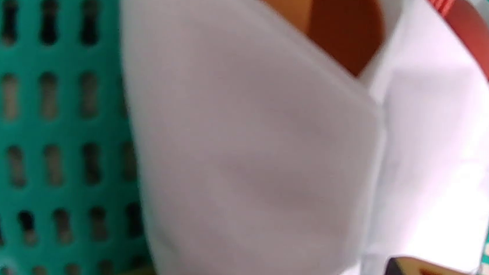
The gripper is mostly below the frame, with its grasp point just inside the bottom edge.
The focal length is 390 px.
Operator: The napkin at (444, 134) is on the left or the right of the end effector?
Robot: right
Operator: Teleop check — nudging the hand 60 millimeters forward, would it still be short of the napkin at (444, 134)?
Robot: no
